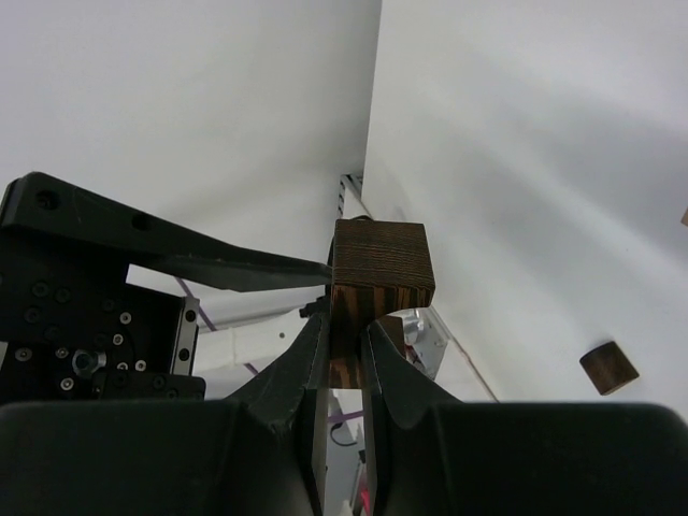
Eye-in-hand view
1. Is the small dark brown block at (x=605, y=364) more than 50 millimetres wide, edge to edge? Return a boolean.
False
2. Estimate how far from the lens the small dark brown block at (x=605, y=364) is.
About 31.0 centimetres
